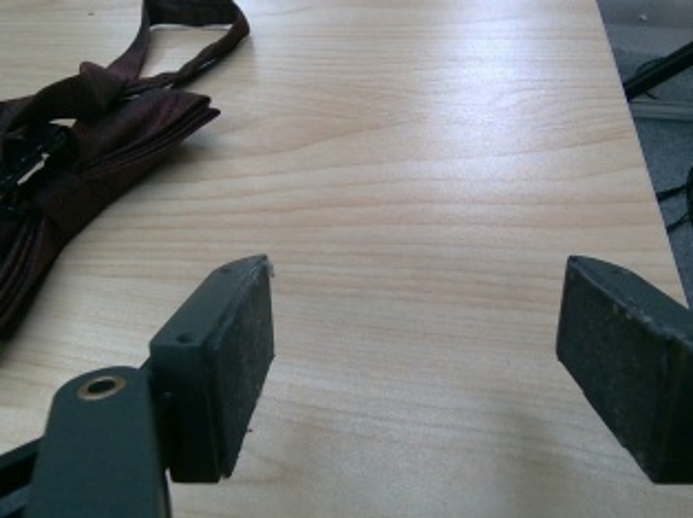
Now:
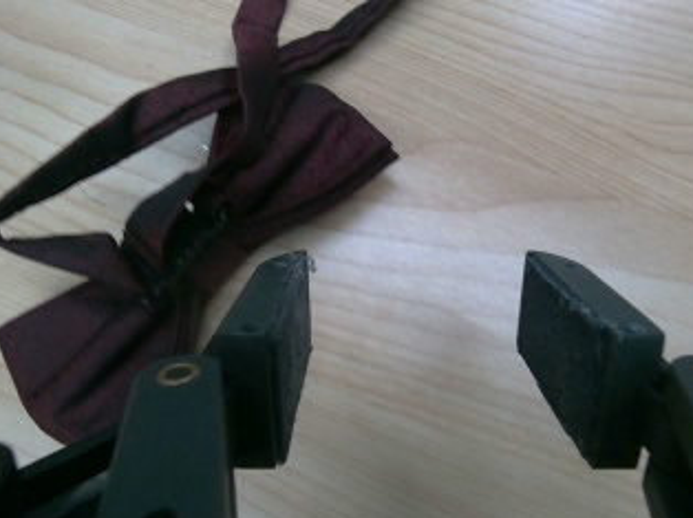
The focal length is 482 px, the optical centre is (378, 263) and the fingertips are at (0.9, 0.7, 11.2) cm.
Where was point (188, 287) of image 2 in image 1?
[36, 211]
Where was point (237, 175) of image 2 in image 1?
[82, 130]
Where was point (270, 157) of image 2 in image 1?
[113, 123]
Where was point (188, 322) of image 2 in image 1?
[35, 248]
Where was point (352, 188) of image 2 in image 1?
[184, 137]
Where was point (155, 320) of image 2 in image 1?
[1, 244]
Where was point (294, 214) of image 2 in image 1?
[133, 154]
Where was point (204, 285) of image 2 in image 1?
[54, 216]
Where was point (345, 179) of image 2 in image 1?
[176, 129]
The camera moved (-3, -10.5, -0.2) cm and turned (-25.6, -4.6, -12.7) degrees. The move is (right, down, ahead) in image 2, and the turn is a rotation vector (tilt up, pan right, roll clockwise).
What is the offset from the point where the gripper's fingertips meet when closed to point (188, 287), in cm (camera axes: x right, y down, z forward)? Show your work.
Same point in image 1: (36, 211)
Lens distortion: small
Corrected for the turn = (36, 211) rotated by (25.6, 4.6, 12.7) degrees = (77, -111)
Shift in y = -111 - 287 = -398 px
Pixels from centre = -111 - 263 = -374 px
Depth = (focal length · move down - pixels from centre · move ahead) / shift = (482 · (-10.5) - (-374) · (-0.2)) / (-398) = (-5061 - 74.8) / (-398) = -5135.8 / (-398) = 12.9 cm
Right of the camera = (x - centre x) · depth / focal length = (188 - 378) · 12.9 / 482 = -5.1 cm
Down from the camera = (y - centre y) · depth / focal length = (287 - 263) · 12.9 / 482 = 0.6 cm
Offset = (right, down, depth) - fingertips = (-5.1, 0.6, 12.9) - (0.9, 0.7, 11.2) = (-6.0, -0.1, 1.7) cm
Would the fingertips close on that exact spot? no
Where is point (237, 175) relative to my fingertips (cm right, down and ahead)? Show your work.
Same point in image 1: (82, 130)
Lens distortion: small
Corrected for the turn = (82, 130) rotated by (25.6, 4.6, 12.7) degrees = (125, -223)
Shift in y = -223 - 175 = -398 px
Pixels from centre = -223 - 263 = -486 px
Depth = (focal length · move down - pixels from centre · move ahead) / shift = (482 · (-10.5) - (-486) · (-0.2)) / (-398) = (-5061 - 97.2) / (-398) = -5158.2 / (-398) = 13.0 cm
Right of the camera = (x - centre x) · depth / focal length = (237 - 378) · 13.0 / 482 = -3.8 cm
Down from the camera = (y - centre y) · depth / focal length = (175 - 263) · 13.0 / 482 = -2.4 cm
Offset = (right, down, depth) - fingertips = (-3.8, -2.4, 13.0) - (0.9, 0.7, 11.2) = (-4.7, -3.1, 1.8) cm
Would the fingertips close on that exact spot? no
